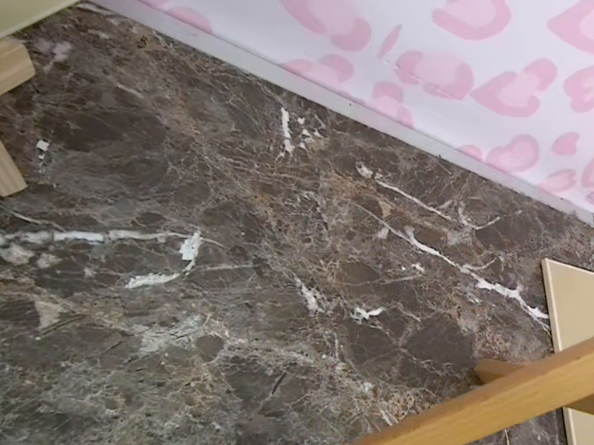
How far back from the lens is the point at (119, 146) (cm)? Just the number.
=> 40.2
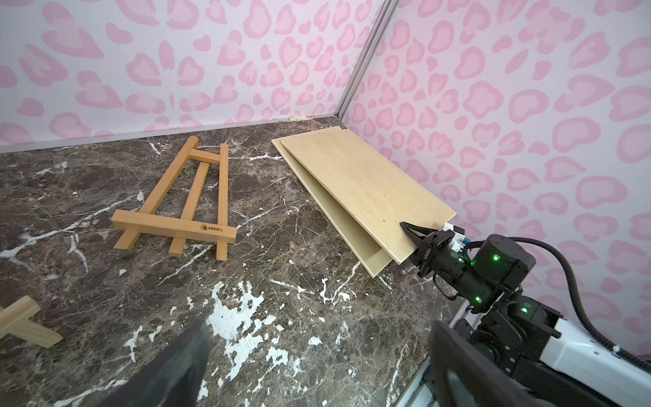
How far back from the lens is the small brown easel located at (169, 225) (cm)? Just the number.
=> 39.0
